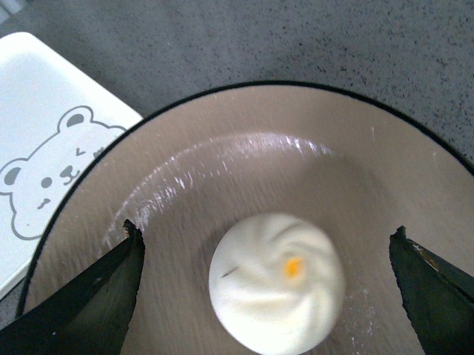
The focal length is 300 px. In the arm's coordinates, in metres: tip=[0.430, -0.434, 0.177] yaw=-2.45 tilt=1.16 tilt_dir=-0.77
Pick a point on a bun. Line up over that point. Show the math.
Bun: at (276, 281)
Going straight down, the gripper lands at: (269, 262)
Offset right in the picture ≈ 0.002 m
Offset up in the picture ≈ -0.008 m
Picture right, in the arm's axes = (cos(yaw), sin(yaw)) = (cos(-2.45), sin(-2.45)) = (-0.770, -0.638)
Picture up, in the arm's axes = (-sin(yaw), cos(yaw)) = (0.638, -0.770)
Move = offset right · picture right + offset up · picture up = 0.002 · (-0.770, -0.638) + (-0.008) · (0.638, -0.770) = (-0.007, 0.005) m
New position = tip + move = (0.430, -0.434) + (-0.007, 0.005) = (0.423, -0.429) m
Distance to move = √((-0.007)² + 0.005²) = 0.009 m
Lined up to begin with (within 0.02 m)? 0.009 < 0.02, so yes
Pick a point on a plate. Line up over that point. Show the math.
Plate: at (221, 170)
Going straight down, the gripper lands at: (269, 262)
Offset right in the picture ≈ -0.027 m
Offset up in the picture ≈ 0.065 m
Picture right, in the arm's axes = (cos(yaw), sin(yaw)) = (cos(-2.45), sin(-2.45)) = (-0.770, -0.638)
Picture up, in the arm's axes = (-sin(yaw), cos(yaw)) = (0.638, -0.770)
Move = offset right · picture right + offset up · picture up = -0.027 · (-0.770, -0.638) + 0.065 · (0.638, -0.770) = (0.062, -0.033) m
New position = tip + move = (0.430, -0.434) + (0.062, -0.033) = (0.492, -0.467) m
Distance to move = √(0.062² + (-0.033)²) = 0.070 m
Lined up to begin with (within 0.02 m)? 0.070 ≥ 0.02, so no
